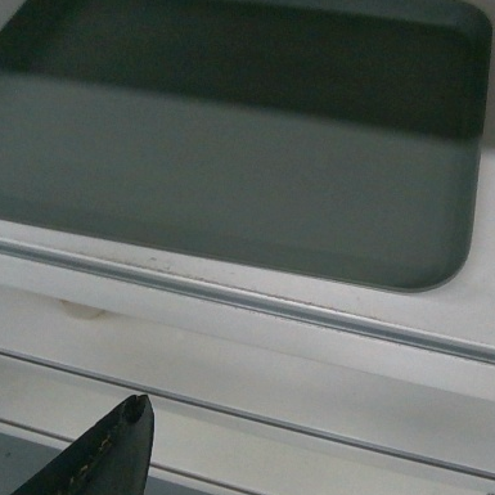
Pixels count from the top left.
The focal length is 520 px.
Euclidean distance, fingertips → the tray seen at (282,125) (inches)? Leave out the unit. 10.5
